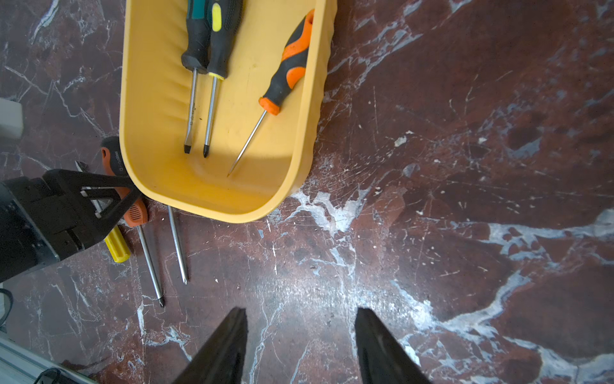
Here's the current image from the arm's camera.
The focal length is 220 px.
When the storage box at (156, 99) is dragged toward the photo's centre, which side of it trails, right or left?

left

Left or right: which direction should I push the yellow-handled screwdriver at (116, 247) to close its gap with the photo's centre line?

right

